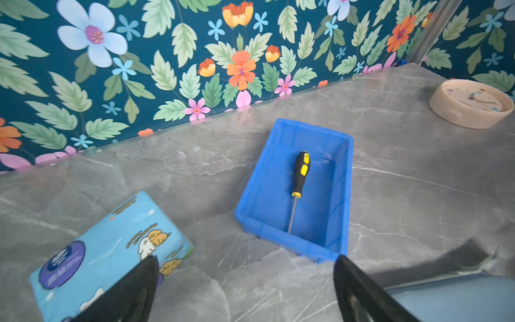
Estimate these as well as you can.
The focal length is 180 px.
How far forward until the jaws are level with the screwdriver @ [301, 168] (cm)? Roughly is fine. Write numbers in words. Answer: twenty-one centimetres
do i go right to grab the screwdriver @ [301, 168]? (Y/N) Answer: Y
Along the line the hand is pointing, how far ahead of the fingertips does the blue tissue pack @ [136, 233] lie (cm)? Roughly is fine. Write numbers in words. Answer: ten centimetres
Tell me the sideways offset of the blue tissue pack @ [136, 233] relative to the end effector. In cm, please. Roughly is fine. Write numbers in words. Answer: left by thirteen centimetres
